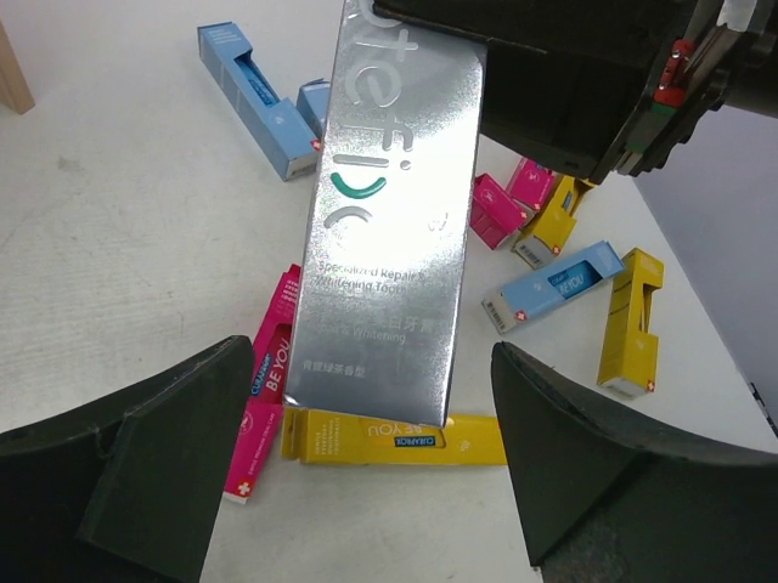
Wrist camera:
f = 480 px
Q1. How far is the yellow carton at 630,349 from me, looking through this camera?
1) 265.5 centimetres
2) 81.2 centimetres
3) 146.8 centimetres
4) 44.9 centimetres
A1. 4) 44.9 centimetres

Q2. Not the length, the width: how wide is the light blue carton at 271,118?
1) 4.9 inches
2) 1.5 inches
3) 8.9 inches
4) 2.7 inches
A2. 2) 1.5 inches

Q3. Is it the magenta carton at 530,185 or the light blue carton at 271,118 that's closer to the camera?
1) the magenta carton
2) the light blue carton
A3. 2) the light blue carton

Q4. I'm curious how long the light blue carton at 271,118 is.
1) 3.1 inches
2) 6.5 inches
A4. 2) 6.5 inches

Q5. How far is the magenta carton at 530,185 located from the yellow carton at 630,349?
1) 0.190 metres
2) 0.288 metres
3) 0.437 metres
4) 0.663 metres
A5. 1) 0.190 metres

